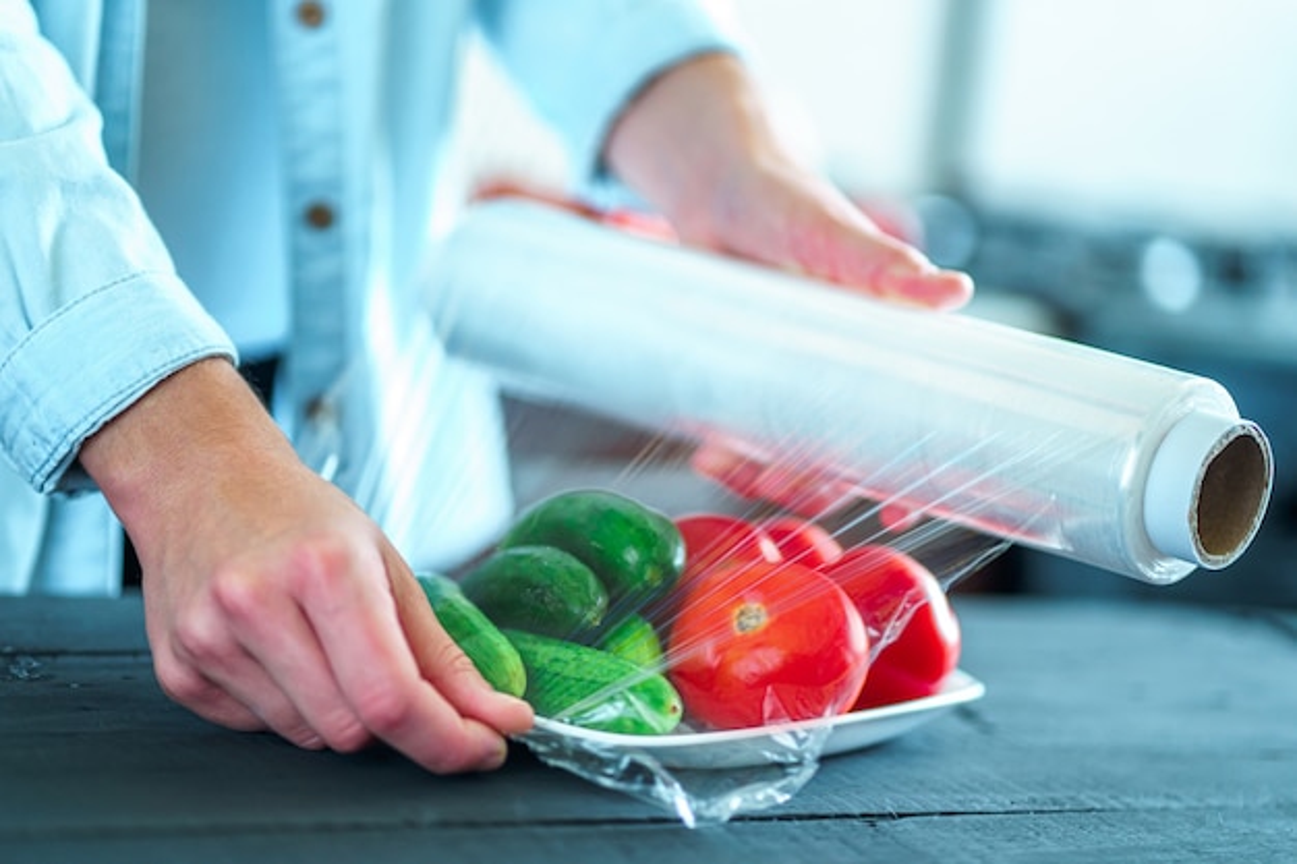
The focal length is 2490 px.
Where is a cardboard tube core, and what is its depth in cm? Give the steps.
Location: (1208, 490)
Opposite edges: (1188, 560), (1229, 417)
Apparent span = sqrt((1229 - 1188)^2 + (560 - 417)^2) = 149 px
Real span ≈ 4.6 cm
Depth = focal length * real span / apparent span = 2490 * 4.6 / 149 = 76.9 cm
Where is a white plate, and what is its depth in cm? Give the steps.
Location: (769, 734)
Opposite edges: (525, 738), (981, 697)
Apparent span = sqrt((981 - 525)^2 + (738 - 697)^2) = 458 px
Real span ≈ 14.4 cm
Depth = focal length * real span / apparent span = 2490 * 14.4 / 458 = 78.3 cm
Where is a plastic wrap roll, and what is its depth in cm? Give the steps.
Location: (860, 388)
Opposite edges: (438, 270), (1264, 506)
Apparent span = sqrt((1264 - 438)^2 + (506 - 270)^2) = 859 px
Real span ≈ 29.5 cm
Depth = focal length * real span / apparent span = 2490 * 29.5 / 859 = 85.5 cm
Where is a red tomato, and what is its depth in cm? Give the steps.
Location: (765, 647)
Opposite edges: (670, 649), (867, 643)
Apparent span = sqrt((867 - 670)^2 + (649 - 643)^2) = 197 px
Real span ≈ 6.3 cm
Depth = focal length * real span / apparent span = 2490 * 6.3 / 197 = 79.6 cm
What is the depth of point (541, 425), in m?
1.09
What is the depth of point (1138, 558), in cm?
78.1
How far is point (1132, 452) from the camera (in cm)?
76.8
